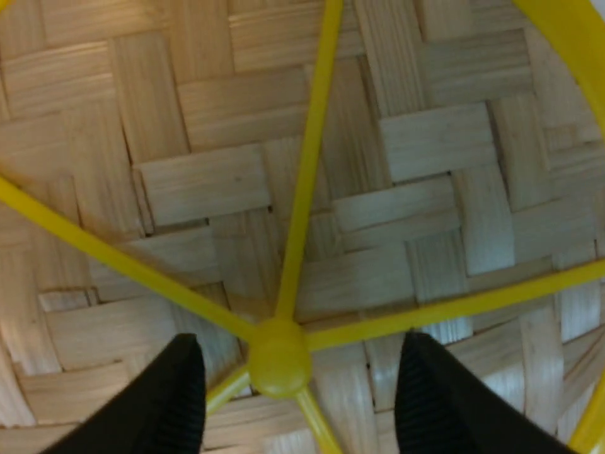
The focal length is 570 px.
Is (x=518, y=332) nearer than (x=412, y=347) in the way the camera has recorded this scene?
No

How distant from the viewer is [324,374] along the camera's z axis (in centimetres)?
13.1

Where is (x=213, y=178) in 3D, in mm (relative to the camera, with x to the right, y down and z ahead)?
(-19, -11, 124)

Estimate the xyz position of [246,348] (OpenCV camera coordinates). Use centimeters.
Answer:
(-1.3, 2.8, 13.1)

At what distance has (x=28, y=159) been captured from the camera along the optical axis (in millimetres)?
125

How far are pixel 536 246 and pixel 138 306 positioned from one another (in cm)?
9.5

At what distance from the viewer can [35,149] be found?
0.125 meters

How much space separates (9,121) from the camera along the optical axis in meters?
0.125

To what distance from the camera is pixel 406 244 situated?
130 millimetres

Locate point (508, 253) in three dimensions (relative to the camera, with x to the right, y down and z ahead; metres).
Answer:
(0.049, 0.006, 0.137)

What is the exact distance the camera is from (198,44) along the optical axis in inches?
4.87

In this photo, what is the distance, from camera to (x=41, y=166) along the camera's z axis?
4.93 inches

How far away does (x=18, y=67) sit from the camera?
125 mm

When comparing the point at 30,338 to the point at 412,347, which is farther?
the point at 30,338

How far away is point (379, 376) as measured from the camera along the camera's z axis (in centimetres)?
13.2

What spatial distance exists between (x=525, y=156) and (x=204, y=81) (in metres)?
0.076

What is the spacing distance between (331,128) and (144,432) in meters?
0.075

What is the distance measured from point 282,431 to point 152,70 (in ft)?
0.288

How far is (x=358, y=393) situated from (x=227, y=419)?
0.031 meters
